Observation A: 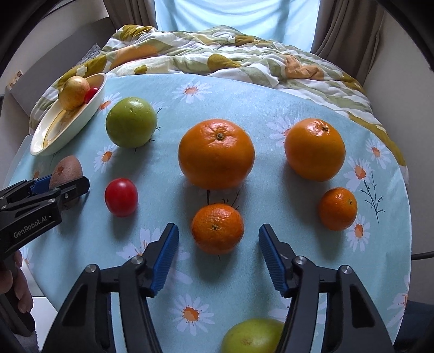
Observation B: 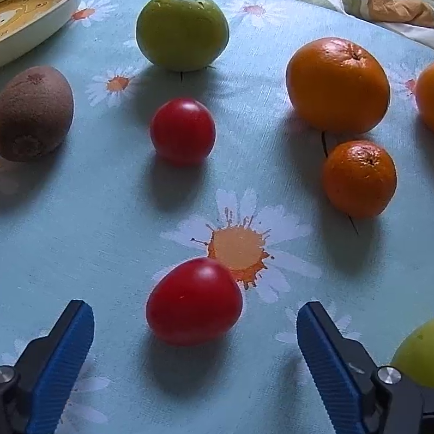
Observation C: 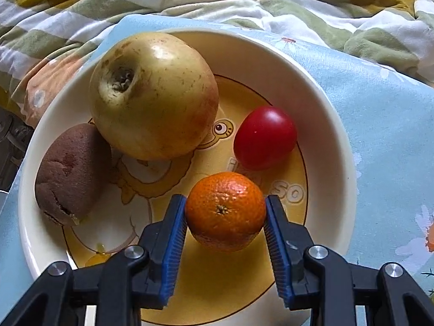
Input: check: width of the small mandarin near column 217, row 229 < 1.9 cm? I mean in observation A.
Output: nope
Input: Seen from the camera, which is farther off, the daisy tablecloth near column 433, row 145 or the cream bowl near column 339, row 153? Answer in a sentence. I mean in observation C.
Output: Seen from the camera, of the daisy tablecloth near column 433, row 145 and the cream bowl near column 339, row 153 the further one is the daisy tablecloth.
